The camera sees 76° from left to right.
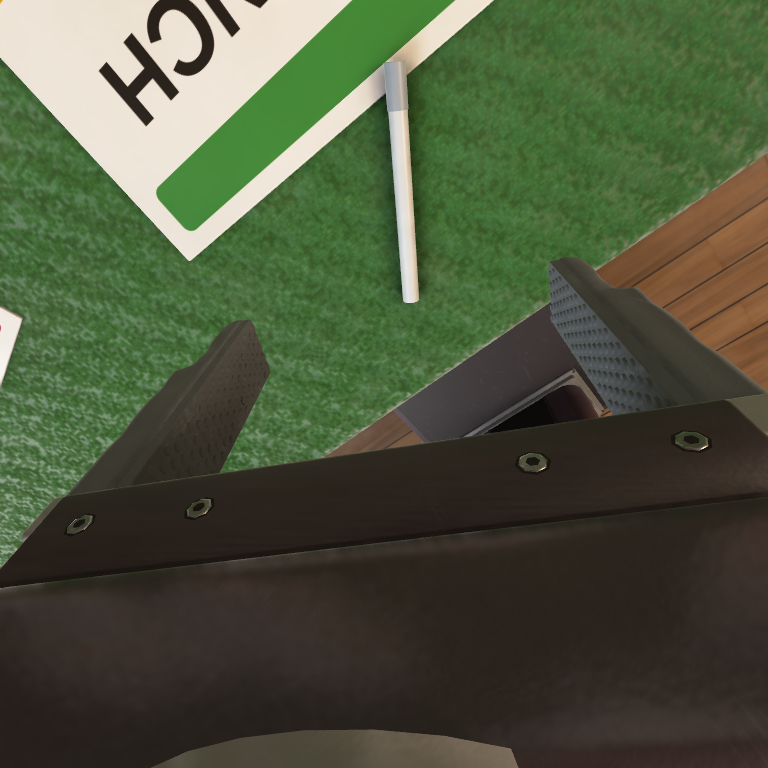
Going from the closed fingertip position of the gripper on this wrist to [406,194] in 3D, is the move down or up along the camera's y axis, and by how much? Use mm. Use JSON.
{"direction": "up", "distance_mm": 101}

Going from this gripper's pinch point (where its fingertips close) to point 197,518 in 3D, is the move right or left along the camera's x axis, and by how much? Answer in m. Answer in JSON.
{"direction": "left", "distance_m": 0.034}

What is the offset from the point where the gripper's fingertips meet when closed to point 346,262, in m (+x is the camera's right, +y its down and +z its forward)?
(-0.034, -0.066, 0.174)

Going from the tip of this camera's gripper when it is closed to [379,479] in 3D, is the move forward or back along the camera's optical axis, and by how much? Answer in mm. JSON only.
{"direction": "back", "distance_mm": 112}

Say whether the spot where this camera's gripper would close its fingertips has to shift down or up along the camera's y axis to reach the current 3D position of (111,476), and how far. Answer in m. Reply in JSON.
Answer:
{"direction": "down", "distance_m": 0.045}

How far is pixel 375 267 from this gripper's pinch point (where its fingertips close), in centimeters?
18.6

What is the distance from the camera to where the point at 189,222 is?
346mm

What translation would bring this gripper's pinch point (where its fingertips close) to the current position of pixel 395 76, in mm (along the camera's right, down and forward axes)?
(1, -157, 102)

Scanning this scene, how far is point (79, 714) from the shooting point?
0.161 ft

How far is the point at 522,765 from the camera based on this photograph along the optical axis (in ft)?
0.125

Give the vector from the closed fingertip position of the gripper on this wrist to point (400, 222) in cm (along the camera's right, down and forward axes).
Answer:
(0.5, -8.6, 14.8)

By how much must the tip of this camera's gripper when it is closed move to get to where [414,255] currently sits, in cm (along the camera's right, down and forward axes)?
(1.6, -6.7, 16.0)

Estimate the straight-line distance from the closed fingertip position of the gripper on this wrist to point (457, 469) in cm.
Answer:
12.0

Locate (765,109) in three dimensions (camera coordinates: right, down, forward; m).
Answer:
(0.236, -0.170, 0.300)

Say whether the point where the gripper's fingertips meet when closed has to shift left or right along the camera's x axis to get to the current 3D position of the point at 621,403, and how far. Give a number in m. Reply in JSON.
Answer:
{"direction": "right", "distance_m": 0.052}

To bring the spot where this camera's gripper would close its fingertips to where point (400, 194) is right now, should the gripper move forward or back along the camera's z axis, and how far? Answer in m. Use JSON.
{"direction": "forward", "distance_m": 0.138}

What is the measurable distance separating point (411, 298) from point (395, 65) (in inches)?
5.68

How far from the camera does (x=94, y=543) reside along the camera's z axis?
0.240 feet
